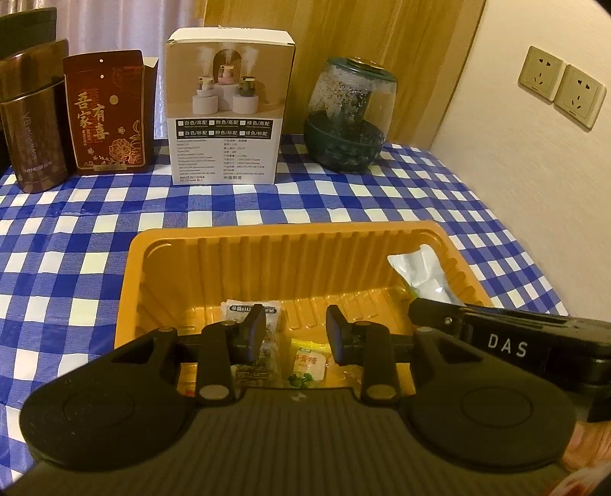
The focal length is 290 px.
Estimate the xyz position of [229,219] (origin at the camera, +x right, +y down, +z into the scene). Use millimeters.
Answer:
(-76, -24, 308)

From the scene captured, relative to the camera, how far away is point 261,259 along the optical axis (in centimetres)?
22.0

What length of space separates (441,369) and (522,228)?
50.4 centimetres

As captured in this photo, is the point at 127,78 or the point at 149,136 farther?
the point at 149,136

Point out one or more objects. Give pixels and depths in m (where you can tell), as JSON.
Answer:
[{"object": "green glass-domed jar", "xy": [349, 118]}, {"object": "orange tray", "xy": [160, 248], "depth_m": 0.190}, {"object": "white product box", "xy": [229, 115], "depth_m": 0.288}, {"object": "blue-checked tablecloth", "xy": [57, 237], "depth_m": 0.231}, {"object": "small yellow candy packet", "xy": [307, 363], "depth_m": 0.198}, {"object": "white label", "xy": [239, 309], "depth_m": 0.210}]

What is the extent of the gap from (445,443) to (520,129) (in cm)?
55.9

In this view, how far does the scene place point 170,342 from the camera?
8.1cm

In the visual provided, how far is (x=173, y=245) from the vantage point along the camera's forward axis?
0.193 meters

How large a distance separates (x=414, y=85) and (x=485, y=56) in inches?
7.27

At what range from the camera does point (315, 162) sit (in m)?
0.432

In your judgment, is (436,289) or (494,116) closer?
(436,289)

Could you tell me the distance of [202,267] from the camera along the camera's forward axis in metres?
0.210

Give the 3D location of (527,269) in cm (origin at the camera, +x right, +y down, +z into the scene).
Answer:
(38.0, 4.6, 35.5)

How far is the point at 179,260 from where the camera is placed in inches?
7.87

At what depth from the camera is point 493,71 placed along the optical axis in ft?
1.279

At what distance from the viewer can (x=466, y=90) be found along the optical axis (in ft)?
1.536

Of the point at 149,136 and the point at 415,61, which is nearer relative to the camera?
the point at 149,136

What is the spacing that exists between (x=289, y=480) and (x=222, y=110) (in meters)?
0.318
